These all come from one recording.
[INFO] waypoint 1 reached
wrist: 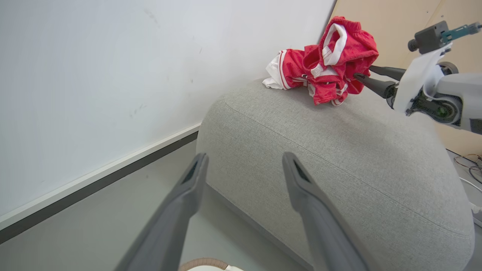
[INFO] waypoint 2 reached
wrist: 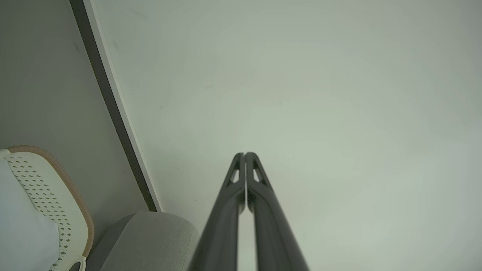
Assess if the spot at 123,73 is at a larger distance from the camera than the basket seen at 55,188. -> yes
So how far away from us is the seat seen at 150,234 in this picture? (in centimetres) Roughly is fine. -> 59
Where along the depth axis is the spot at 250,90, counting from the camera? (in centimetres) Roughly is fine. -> 63
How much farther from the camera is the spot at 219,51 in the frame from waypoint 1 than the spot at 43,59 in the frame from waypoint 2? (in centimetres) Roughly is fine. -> 23
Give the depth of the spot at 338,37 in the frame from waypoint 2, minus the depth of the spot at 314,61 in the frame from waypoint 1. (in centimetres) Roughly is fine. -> 15
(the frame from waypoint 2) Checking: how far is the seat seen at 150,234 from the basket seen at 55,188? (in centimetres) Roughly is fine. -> 32
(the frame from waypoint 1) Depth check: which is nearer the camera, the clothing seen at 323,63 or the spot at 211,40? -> clothing seen at 323,63
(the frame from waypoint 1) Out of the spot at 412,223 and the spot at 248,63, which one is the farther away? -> spot at 248,63
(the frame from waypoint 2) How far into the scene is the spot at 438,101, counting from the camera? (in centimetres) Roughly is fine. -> 63
